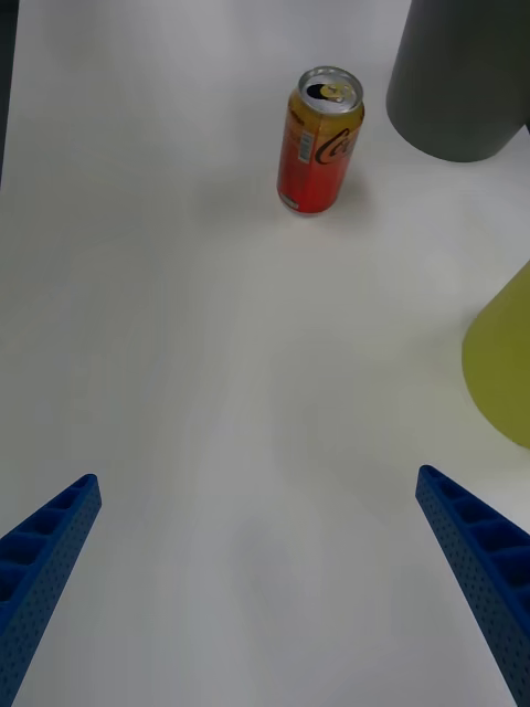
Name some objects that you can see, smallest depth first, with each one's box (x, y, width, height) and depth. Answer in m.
red soda can: [277, 66, 87, 148], 0.343 m
yellow cup: [463, 261, 67, 188], 0.354 m
dark gray cylindrical container: [386, 0, 144, 161], 0.417 m

